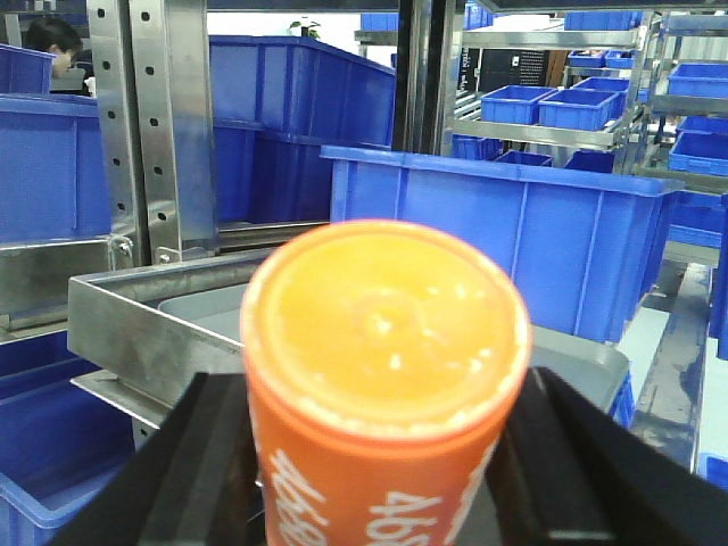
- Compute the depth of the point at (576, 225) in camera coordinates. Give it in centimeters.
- Roughly 51.3cm.
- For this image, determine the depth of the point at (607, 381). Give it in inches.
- I'd say 18.6in.
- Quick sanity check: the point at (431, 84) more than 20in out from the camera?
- yes
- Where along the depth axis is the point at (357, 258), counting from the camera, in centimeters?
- The depth is 9.8cm.
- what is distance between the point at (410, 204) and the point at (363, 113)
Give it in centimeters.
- They're about 52.0cm apart.
